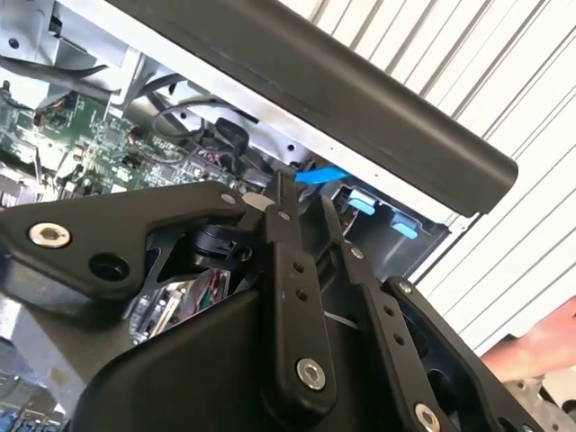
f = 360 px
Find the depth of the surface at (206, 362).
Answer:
Close to 66 mm.
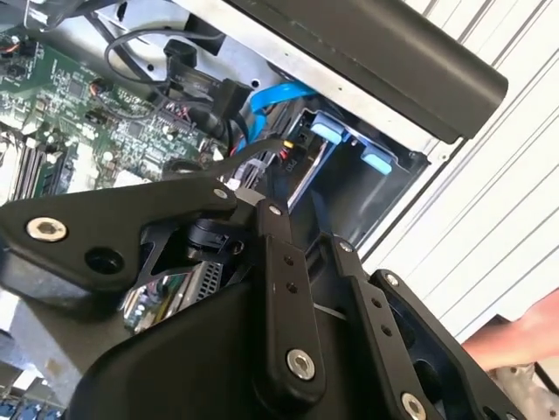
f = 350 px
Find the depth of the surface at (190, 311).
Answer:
Close to 74 mm.
